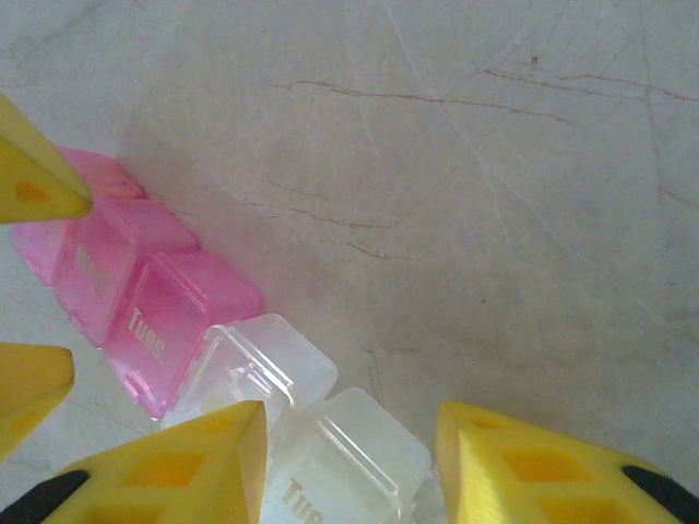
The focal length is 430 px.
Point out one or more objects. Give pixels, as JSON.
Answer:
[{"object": "clear box", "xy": [340, 464]}]

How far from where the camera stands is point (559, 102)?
0.082 metres

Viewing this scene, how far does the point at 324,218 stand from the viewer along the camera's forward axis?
0.109 m

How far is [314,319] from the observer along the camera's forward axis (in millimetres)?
113

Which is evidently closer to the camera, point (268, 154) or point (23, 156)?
point (23, 156)

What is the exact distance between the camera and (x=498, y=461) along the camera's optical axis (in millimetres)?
65

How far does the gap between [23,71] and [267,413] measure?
0.174 m

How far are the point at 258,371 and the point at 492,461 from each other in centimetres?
5.1

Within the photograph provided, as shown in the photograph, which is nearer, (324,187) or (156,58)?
(324,187)

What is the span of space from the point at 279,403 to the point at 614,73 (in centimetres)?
9.2

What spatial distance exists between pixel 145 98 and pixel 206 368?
0.301 feet

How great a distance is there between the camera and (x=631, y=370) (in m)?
0.080

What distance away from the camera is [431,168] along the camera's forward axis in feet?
0.311

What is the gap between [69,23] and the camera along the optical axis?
0.153 meters

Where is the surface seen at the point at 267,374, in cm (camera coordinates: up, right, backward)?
(-2.4, -1.7, -9.4)

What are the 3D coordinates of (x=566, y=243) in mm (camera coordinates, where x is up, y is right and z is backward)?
(4, 43, -83)

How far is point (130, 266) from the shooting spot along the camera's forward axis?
112 mm

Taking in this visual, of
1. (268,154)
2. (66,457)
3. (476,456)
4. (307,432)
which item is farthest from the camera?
(66,457)
